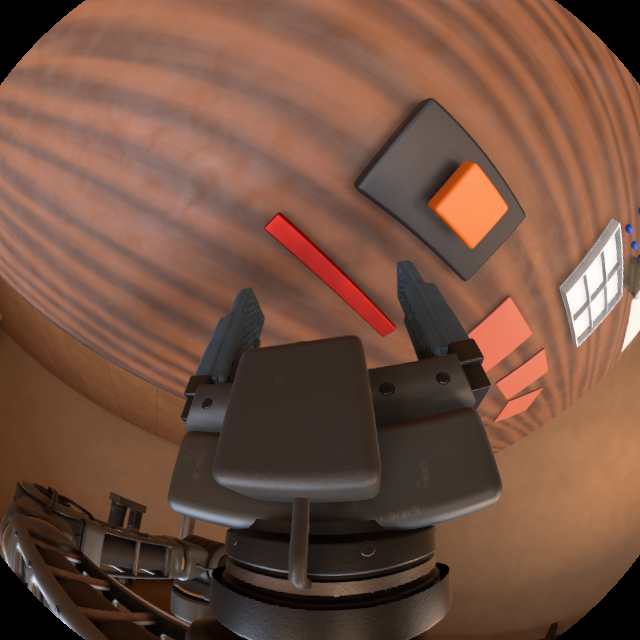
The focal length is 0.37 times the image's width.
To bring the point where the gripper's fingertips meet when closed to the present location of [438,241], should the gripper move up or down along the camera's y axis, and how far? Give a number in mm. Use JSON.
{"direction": "up", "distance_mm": 41}

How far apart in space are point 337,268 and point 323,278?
15 mm

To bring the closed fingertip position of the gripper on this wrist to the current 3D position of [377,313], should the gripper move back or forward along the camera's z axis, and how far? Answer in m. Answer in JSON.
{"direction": "forward", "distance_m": 0.066}

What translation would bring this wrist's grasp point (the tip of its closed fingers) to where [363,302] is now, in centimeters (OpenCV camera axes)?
(3.6, 0.3, 5.8)

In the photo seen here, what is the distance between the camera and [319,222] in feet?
0.575

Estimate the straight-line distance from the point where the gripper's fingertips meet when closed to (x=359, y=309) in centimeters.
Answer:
7.2

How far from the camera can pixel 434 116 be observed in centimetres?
10.2

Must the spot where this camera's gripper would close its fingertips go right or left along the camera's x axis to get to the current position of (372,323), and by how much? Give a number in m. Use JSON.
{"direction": "right", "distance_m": 0.048}

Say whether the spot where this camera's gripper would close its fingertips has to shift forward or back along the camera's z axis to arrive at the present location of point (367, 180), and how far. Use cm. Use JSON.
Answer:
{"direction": "back", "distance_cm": 2.1}

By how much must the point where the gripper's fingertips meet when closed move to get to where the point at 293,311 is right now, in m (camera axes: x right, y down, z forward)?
(-0.030, 0.011, 0.075)

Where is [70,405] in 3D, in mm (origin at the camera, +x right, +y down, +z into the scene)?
(-3774, 1293, 2020)

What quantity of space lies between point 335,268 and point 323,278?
1.4cm

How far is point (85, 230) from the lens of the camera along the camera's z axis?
0.517 ft

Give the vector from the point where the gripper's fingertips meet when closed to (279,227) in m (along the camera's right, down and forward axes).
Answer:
(-0.035, -0.051, 0.013)

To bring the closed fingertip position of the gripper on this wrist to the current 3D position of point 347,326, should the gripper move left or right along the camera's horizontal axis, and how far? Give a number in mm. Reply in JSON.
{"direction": "right", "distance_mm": 24}

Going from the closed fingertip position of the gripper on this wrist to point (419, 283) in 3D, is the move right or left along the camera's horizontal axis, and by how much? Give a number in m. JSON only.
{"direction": "right", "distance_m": 0.049}

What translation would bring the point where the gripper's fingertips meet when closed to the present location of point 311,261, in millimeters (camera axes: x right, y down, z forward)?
(-11, -28, 32)

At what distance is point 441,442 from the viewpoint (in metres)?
0.049

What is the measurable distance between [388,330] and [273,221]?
0.499 feet

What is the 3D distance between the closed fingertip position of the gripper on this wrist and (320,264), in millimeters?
43
